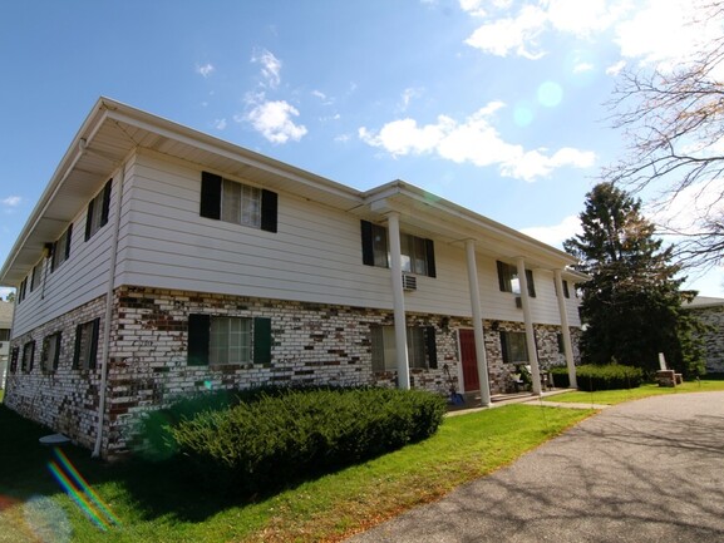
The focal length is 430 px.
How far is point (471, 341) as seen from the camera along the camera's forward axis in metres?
14.7

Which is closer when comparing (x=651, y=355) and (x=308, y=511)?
(x=308, y=511)

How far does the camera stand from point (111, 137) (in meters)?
7.27

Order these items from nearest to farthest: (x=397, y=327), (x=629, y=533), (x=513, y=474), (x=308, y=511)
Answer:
(x=629, y=533), (x=308, y=511), (x=513, y=474), (x=397, y=327)

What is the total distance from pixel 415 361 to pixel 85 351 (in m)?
8.19

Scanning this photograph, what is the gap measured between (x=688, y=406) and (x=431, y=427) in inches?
266

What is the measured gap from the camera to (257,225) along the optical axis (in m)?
9.05

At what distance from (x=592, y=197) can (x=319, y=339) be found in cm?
2529

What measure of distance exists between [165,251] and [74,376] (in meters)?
3.78

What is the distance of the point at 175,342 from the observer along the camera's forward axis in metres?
7.37

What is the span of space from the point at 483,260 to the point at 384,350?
6290 millimetres

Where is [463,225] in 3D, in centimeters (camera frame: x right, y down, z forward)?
(287, -132, 1241)

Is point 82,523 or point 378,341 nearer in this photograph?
point 82,523

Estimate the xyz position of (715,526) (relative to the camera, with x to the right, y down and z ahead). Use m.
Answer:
(3.05, 2.20, 3.86)

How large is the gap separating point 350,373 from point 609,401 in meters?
7.07

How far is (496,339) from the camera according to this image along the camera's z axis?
15829 millimetres

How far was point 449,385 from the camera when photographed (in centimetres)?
1327

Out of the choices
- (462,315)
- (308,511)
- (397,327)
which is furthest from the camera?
(462,315)

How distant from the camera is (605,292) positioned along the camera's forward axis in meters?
25.1

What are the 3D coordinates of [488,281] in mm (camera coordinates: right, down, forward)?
(4543, 360, 15795)

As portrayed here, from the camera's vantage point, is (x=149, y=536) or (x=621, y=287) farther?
(x=621, y=287)

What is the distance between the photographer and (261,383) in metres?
8.49

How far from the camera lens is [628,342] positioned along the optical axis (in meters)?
22.3
